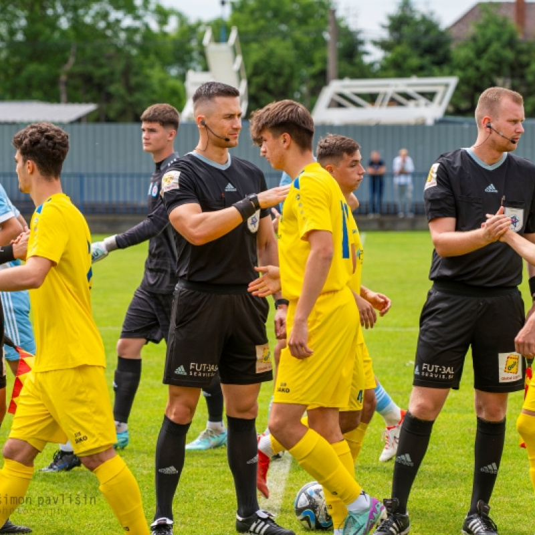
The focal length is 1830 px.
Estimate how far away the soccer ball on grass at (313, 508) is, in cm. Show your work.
Opposite edges: (307, 482), (321, 530)
Real span ~ 28.6 cm
Span in the image = sqrt((321 - 307)**2 + (530 - 482)**2) = 50 px
Depth = focal length * real span / span in the image = 1830 * 28.6 / 50 = 1046.8 cm
